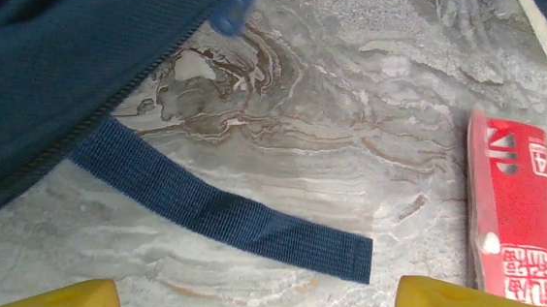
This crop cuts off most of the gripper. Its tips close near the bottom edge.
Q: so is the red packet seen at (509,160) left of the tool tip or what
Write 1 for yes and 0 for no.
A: 0
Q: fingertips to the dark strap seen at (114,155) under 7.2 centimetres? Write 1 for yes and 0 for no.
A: 0
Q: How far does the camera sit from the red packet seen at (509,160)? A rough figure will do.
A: I'd estimate 25 centimetres.
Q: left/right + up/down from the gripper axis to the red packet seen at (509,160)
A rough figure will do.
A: Move the gripper 17 centimetres right and 4 centimetres down.
